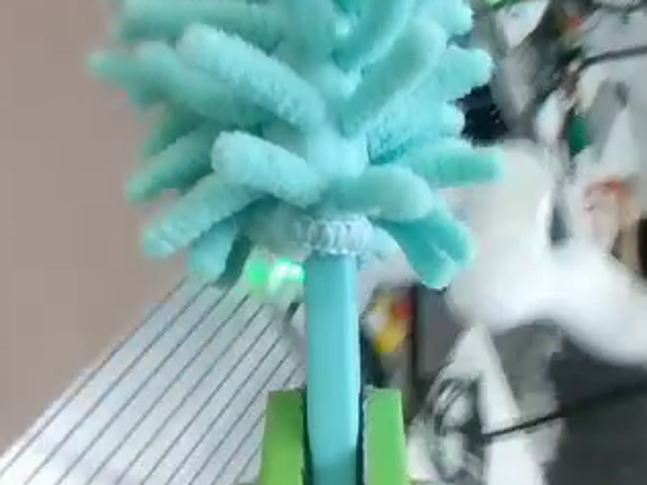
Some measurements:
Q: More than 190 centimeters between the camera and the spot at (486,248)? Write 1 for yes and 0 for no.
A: 0
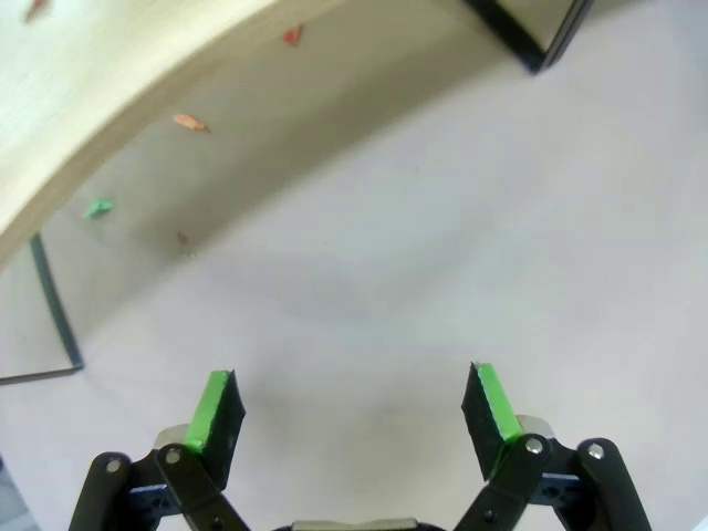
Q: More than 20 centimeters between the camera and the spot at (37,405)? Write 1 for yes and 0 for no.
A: 1
